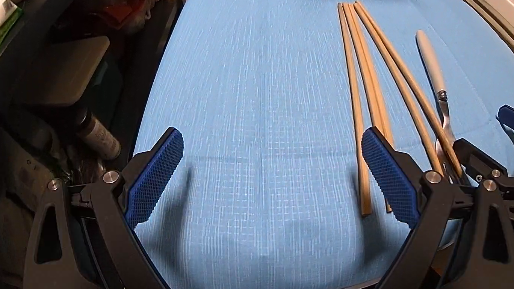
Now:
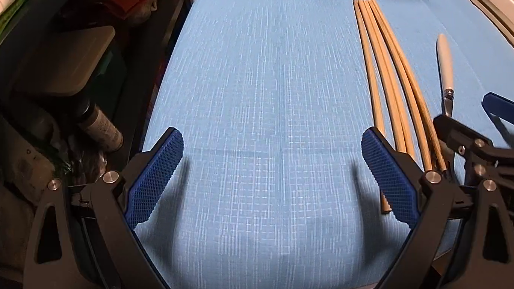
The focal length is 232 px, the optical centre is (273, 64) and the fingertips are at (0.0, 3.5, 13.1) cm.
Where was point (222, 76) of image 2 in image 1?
[206, 86]
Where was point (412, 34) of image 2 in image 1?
[400, 35]
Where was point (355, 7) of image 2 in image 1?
[340, 11]
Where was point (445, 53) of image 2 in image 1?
[431, 54]
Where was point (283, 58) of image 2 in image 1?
[264, 66]
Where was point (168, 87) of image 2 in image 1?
[155, 97]
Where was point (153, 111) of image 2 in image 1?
[142, 121]
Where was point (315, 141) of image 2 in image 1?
[294, 147]
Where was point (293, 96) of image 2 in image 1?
[274, 103]
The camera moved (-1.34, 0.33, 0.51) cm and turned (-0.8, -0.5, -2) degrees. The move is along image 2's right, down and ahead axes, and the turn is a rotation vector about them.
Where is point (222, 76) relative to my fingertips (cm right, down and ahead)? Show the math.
In image 1: (206, 86)
Lens distortion: too large to triangulate
Depth ≈ 17.5 cm
Right of the camera = (x − centre x) × depth ÷ focal length = (222 − 273) × 17.5 ÷ 232 = -3.8 cm
Down from the camera = (y − centre y) × depth ÷ focal length = (76 − 64) × 17.5 ÷ 232 = 0.9 cm
Offset = (right, down, depth) − fingertips = (-3.8, 0.9, 17.5) − (0.0, 3.5, 13.1) = (-3.8, -2.6, 4.4) cm
Between the fingers? no
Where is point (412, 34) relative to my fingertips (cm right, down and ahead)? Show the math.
In image 1: (400, 35)
Lens distortion: too large to triangulate
Depth ≈ 22.9 cm
Right of the camera ≈ 15.9 cm
Down from the camera ≈ -3.5 cm
Offset = (right, down, depth) − fingertips = (15.9, -3.5, 22.9) − (0.0, 3.5, 13.1) = (15.9, -7.0, 9.8) cm
Between the fingers? no
